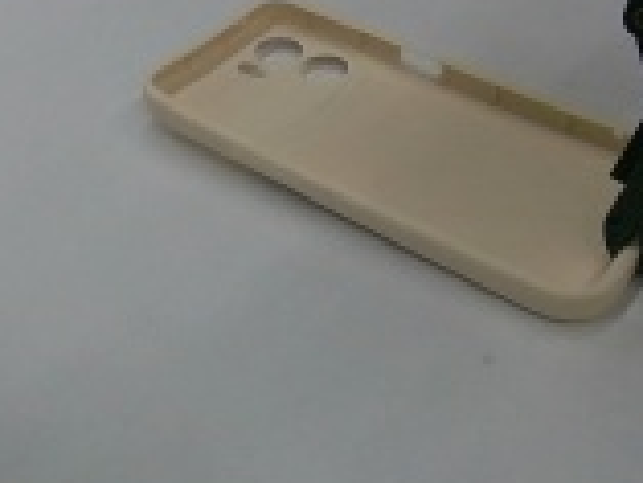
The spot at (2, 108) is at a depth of 13 inches.
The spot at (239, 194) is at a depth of 11 inches.
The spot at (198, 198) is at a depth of 11 inches.
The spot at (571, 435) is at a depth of 9 inches.
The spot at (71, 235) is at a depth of 11 inches.
